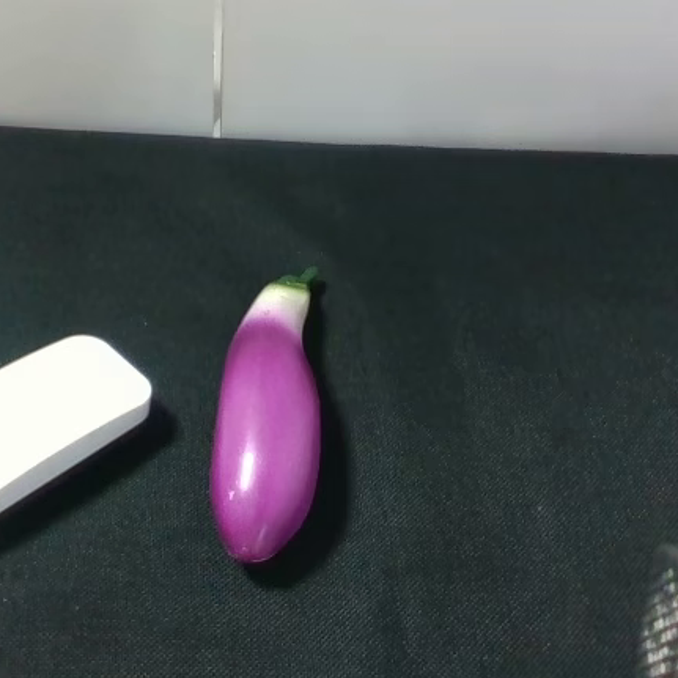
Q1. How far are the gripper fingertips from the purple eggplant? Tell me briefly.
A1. Right now, the purple eggplant is 309 mm from the gripper tips.

